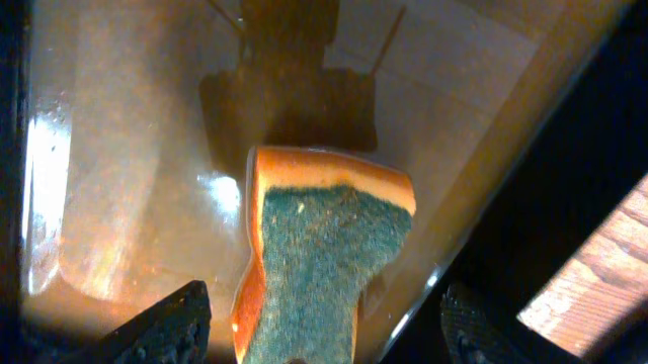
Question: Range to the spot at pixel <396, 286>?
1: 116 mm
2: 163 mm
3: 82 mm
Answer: 2: 163 mm

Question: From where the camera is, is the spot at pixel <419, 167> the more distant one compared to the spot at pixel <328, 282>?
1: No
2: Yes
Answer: 2: Yes

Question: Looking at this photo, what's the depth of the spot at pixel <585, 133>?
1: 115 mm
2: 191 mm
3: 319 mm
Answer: 1: 115 mm

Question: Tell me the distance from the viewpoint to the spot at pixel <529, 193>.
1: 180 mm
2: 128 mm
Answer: 2: 128 mm

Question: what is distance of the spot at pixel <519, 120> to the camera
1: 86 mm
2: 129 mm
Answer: 2: 129 mm

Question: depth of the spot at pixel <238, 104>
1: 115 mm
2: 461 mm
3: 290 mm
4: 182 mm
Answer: 1: 115 mm

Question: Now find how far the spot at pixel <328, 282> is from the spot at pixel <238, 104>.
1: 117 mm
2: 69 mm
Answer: 2: 69 mm

